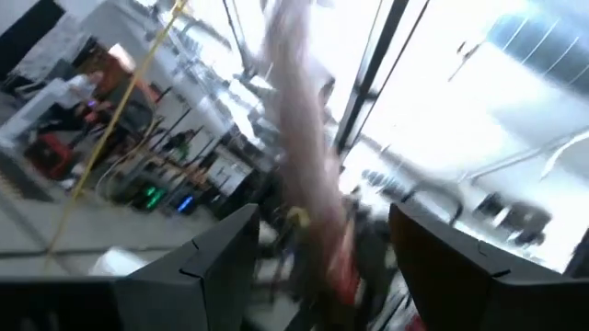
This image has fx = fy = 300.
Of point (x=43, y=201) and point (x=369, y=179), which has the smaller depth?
That's point (x=43, y=201).

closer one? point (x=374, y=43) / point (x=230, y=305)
That's point (x=230, y=305).

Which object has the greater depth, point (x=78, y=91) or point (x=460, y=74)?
Point (x=78, y=91) is the farther one.

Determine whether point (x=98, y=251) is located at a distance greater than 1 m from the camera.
yes

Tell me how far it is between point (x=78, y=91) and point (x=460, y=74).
roughly 4.37 m

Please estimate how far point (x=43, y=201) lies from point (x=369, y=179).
Estimated: 3.68 m.

